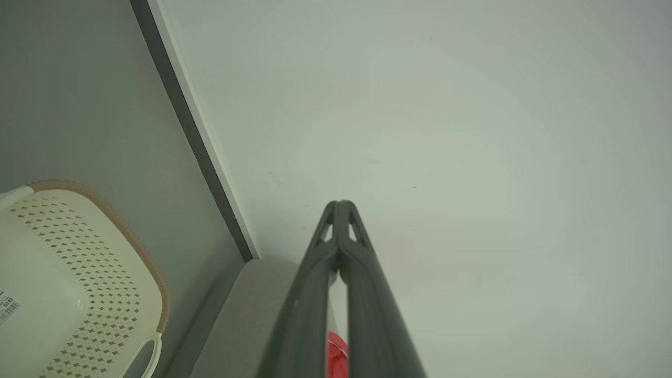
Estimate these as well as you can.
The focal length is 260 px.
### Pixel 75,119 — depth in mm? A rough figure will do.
416 millimeters

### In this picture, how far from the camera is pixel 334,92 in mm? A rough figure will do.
580 millimeters

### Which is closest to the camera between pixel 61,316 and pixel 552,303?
pixel 61,316

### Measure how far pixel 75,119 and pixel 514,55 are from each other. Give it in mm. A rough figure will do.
841 millimeters

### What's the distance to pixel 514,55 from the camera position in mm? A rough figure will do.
510 millimeters

